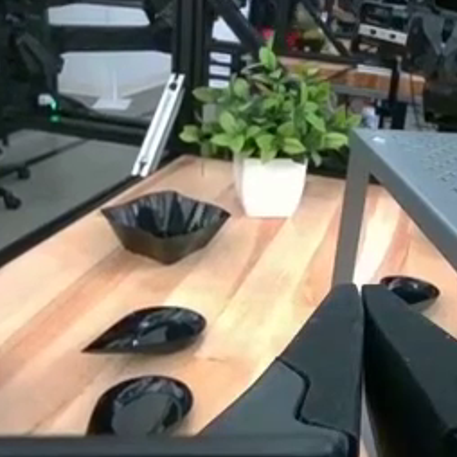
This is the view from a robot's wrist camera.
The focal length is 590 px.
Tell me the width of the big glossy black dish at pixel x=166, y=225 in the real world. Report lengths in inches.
3.7
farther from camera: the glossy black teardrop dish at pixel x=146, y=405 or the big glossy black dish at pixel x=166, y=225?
big glossy black dish
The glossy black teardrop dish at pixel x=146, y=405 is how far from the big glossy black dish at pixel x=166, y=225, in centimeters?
23.9
